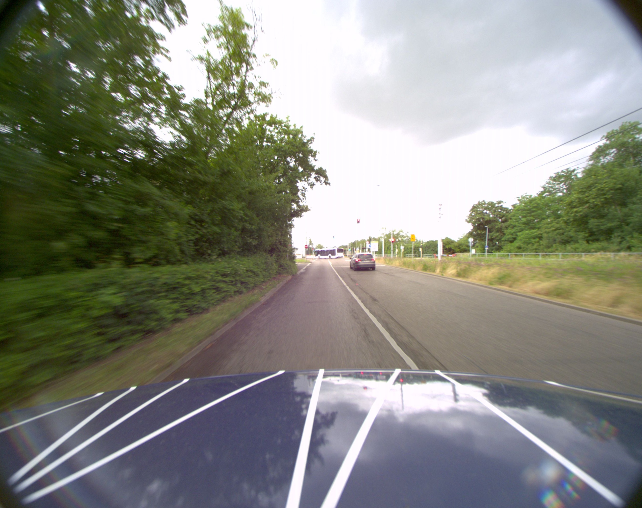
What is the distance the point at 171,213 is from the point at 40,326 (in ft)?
9.42

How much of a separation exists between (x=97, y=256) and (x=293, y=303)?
200 inches

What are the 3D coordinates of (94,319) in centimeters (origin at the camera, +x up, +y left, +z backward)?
(-81, 294, -290)

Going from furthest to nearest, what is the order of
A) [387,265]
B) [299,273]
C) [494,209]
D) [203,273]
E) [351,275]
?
[494,209] > [387,265] > [299,273] > [351,275] > [203,273]

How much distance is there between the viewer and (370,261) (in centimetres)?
1802

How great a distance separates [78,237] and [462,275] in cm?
1337

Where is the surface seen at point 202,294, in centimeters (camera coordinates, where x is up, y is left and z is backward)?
(-90, 286, -538)

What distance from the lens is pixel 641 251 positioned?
1948 centimetres

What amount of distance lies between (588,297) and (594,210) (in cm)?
3177

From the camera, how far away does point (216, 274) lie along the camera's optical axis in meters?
6.30

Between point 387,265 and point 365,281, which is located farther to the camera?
point 387,265

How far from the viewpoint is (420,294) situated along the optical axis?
8556 mm

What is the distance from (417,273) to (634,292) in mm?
10116

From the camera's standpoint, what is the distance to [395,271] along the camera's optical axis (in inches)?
711

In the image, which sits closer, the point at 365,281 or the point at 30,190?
the point at 30,190

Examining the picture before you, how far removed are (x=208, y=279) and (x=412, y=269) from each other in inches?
653

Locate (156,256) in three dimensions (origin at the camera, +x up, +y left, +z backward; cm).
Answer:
(0, 352, -478)

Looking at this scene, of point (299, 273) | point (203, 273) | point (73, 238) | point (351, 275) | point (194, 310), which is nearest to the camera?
point (73, 238)

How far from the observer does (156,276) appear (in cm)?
451

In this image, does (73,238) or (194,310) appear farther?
(194,310)

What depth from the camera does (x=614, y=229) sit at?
2395cm

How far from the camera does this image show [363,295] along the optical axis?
8.65m

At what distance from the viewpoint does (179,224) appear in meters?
5.28
